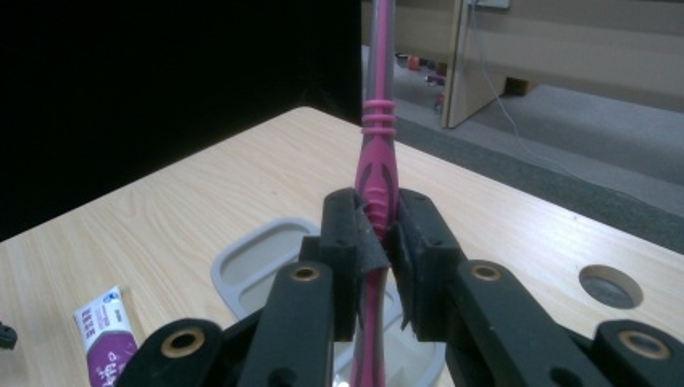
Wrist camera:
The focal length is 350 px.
is the surface at (483,178) nearer to camera compared to the surface at (652,99)
Reply YES or NO. YES.
camera to the surface at (607,158) distance pls
In m, please. 1.597 m.
Give me the depth of the surface at (234,186). In m, please. 0.486 m.
